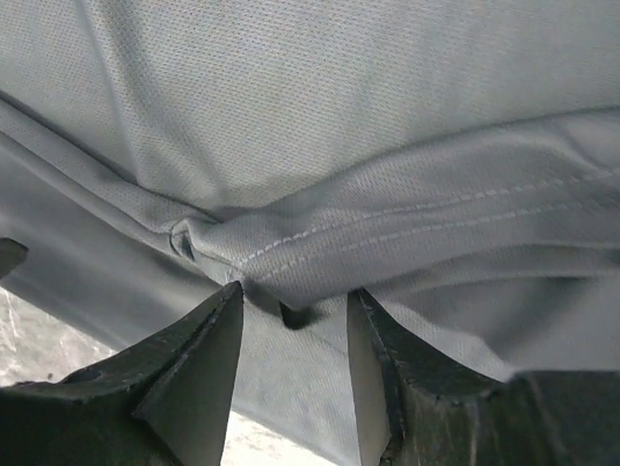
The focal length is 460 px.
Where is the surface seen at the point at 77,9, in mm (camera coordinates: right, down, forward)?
(-77, -73, 149)

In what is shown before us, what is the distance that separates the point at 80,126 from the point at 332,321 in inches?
4.78

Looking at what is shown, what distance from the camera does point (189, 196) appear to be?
0.558 ft

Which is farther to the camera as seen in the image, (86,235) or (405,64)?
(86,235)

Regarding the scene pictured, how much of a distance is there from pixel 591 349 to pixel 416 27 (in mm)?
102

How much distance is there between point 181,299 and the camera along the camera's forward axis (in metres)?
0.200

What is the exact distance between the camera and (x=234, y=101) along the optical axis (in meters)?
0.142

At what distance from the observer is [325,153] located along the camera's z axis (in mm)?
139

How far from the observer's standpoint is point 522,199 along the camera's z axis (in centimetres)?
11.1

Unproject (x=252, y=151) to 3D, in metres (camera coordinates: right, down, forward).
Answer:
(-0.019, -0.027, 0.149)

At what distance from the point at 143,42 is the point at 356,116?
7.4 cm

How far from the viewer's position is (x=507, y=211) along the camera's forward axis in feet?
0.372

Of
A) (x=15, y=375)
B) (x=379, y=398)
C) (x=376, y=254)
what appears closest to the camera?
(x=379, y=398)

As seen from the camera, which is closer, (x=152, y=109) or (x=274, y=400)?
(x=152, y=109)

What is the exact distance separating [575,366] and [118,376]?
0.421ft

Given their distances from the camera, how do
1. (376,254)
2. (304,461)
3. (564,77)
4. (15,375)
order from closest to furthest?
(564,77) < (376,254) < (304,461) < (15,375)

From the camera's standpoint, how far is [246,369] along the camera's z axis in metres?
0.200

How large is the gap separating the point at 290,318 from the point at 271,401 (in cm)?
5.8

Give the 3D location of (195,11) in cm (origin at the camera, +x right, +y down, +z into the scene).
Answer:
(-3.3, -6.5, 13.2)

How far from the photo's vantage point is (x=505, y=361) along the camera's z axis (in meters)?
0.142

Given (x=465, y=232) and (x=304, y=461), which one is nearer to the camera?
(x=465, y=232)

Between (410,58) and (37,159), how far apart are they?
0.518 feet

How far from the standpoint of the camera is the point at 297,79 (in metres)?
0.131
